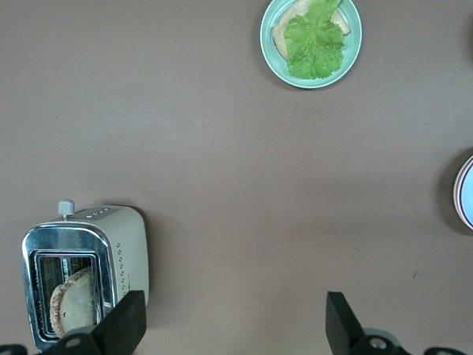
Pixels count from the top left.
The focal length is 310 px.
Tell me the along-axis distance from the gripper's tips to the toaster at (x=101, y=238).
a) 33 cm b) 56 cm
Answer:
a
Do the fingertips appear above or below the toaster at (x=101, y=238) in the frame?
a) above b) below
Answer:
b
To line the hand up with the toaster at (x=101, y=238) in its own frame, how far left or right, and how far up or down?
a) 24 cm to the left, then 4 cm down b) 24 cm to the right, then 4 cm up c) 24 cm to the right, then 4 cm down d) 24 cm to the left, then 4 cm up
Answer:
a
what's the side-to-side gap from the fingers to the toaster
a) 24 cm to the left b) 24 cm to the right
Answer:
a
